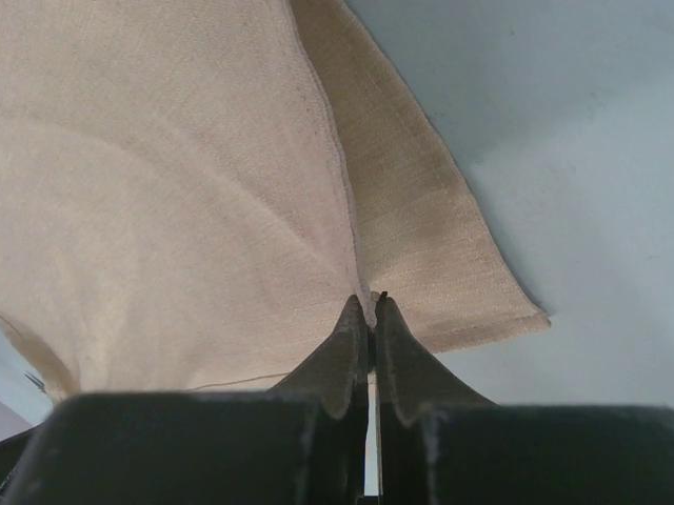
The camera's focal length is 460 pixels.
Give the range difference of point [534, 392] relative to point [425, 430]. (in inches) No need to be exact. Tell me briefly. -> About 6 inches further away.
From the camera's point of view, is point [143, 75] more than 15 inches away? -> No
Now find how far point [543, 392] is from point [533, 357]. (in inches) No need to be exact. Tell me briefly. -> 1 inch
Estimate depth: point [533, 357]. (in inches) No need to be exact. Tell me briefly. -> 7 inches or so.
